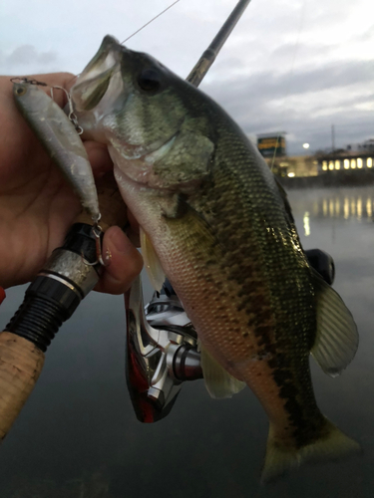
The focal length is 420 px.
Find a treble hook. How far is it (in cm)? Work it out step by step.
Pixel: (71, 109)
Opposite edges: (57, 85), (81, 133)
Size in pixels = sqrt((81 - 57)^2 + (133 - 85)^2) = 54 px
Actual size: about 2.4 cm
Depth = focal length * actual size / size in pixels = 420 * 2.4 / 54 = 18.7 cm
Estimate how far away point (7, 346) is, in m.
0.159
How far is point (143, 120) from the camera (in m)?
0.196
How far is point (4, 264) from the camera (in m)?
0.218
